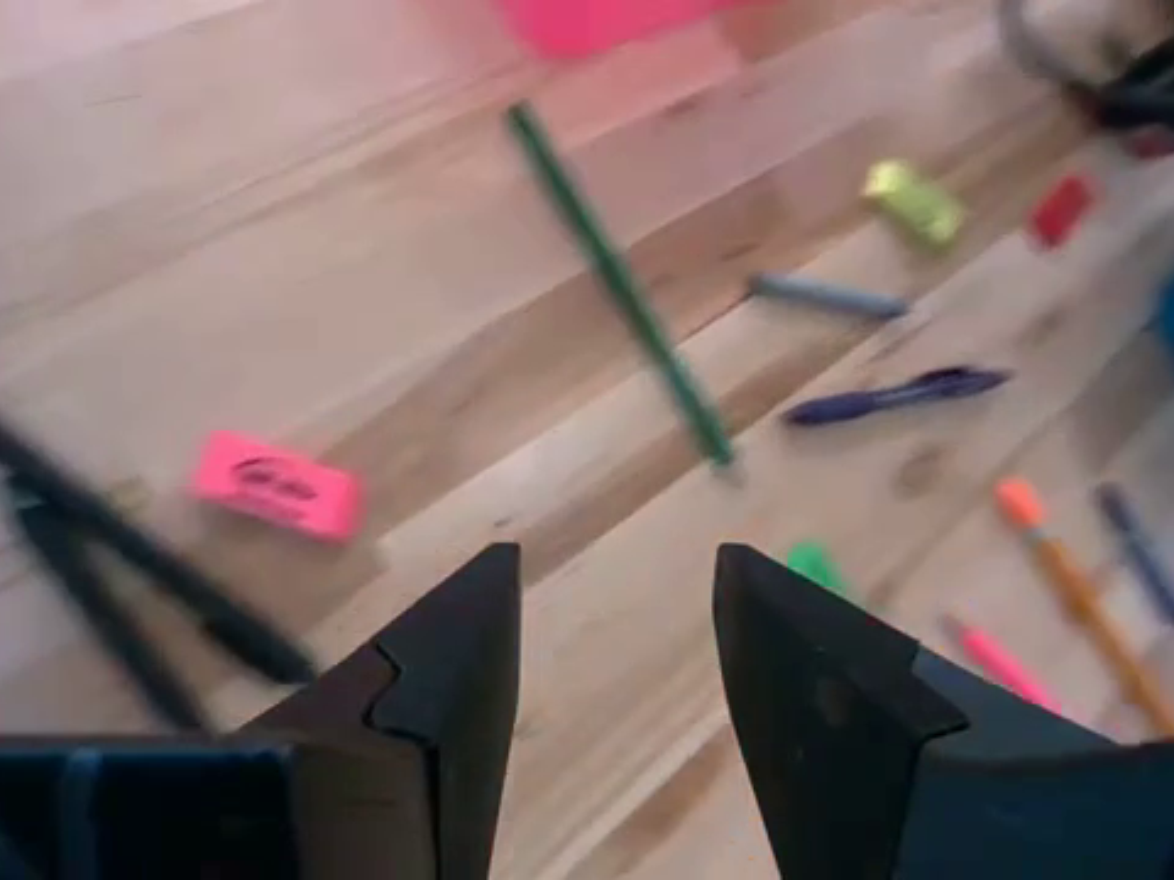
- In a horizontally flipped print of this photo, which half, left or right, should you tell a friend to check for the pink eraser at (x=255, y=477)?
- right
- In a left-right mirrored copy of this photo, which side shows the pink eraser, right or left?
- right
